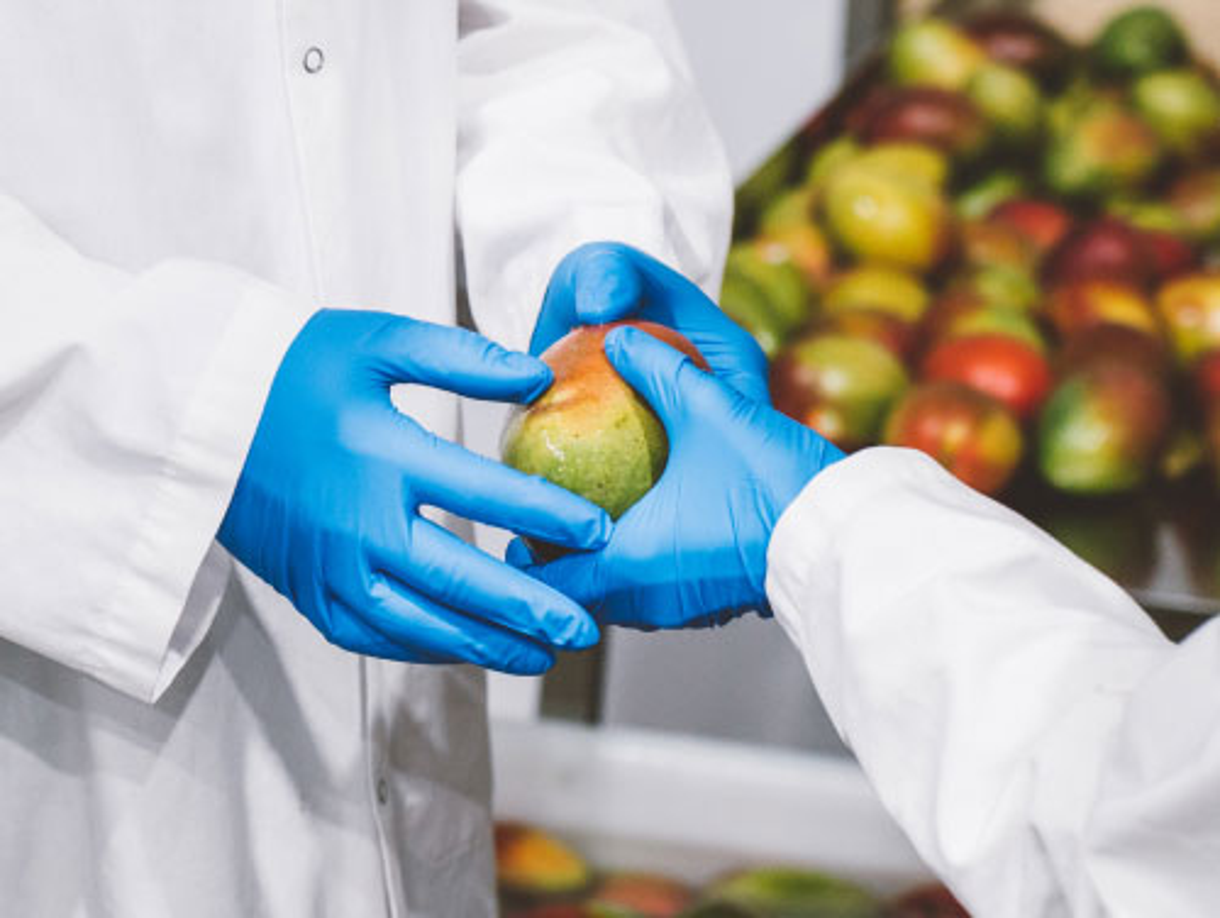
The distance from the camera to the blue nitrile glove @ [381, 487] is 95.9 cm.
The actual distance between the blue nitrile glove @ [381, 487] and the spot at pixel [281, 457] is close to 5.0 cm.
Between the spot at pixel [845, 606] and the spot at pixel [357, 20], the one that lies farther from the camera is the spot at pixel [357, 20].
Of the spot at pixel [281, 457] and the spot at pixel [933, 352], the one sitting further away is the spot at pixel [933, 352].
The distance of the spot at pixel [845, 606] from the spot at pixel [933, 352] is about 53.4 cm.
